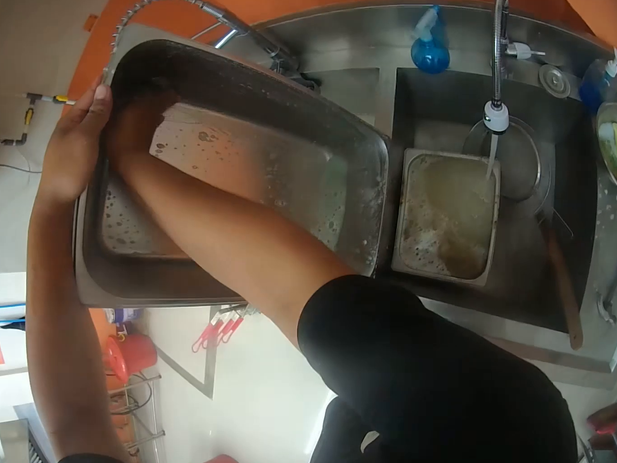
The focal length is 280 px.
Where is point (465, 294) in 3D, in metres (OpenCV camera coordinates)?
(0.522, 0.197, 0.787)

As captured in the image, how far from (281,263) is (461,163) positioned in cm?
63.2

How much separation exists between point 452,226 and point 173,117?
26.25 inches

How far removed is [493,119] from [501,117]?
0.59 inches

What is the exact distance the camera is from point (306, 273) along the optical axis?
227mm

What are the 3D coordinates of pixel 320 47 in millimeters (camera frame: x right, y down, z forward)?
(45, -505, 635)

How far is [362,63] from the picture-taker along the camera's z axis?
0.641 meters

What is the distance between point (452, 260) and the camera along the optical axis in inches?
25.22

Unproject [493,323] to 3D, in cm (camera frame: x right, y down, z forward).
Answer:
(38.0, 17.8, 44.6)

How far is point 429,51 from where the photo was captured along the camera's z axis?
0.441m

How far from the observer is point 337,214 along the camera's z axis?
0.625m

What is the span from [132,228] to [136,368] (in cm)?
292.1

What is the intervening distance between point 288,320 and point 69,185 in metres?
0.233

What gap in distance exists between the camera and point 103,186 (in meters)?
0.317

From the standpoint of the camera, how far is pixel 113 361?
2055 millimetres

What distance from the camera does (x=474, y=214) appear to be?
0.622 meters

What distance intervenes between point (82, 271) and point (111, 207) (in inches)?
6.66

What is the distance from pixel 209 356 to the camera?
1944 millimetres
